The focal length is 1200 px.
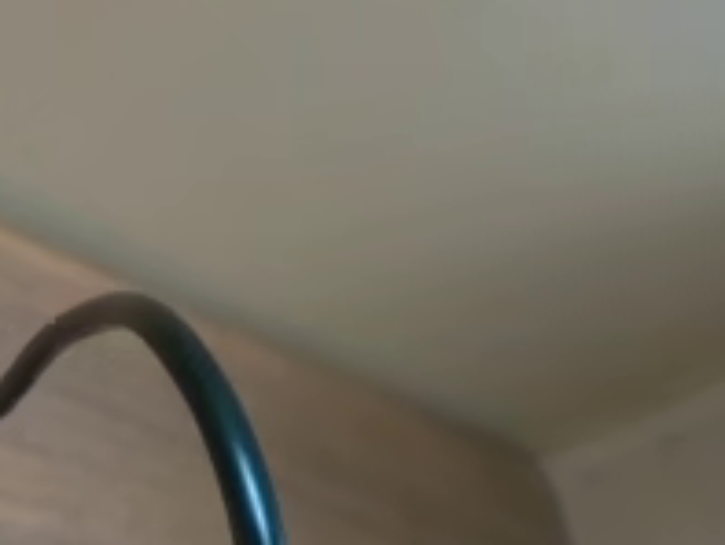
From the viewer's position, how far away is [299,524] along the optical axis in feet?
2.454

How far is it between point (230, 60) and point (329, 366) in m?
0.334

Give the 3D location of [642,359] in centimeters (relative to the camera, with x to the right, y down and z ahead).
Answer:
(23.3, 7.2, 101.5)

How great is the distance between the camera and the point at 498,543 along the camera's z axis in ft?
3.213

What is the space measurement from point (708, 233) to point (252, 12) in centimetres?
42.8

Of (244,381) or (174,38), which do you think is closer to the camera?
(174,38)

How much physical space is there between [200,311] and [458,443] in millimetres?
318

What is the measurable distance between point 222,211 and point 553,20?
22.0 cm

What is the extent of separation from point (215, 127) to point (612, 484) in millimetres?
616

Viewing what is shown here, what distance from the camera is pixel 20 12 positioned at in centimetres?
54.2

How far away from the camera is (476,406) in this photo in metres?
1.019

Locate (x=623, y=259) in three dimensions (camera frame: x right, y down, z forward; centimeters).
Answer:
(18.6, -0.9, 87.1)

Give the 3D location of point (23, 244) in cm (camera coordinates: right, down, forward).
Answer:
(-18.9, -1.5, 65.6)

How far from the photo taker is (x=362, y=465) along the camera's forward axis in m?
0.854

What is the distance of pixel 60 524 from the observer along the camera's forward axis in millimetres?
573

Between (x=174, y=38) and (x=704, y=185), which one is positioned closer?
(x=174, y=38)

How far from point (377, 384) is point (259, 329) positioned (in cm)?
14.3

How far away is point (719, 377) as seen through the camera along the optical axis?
1.063 metres

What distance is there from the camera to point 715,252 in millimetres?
893

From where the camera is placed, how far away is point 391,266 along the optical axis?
2.651 feet
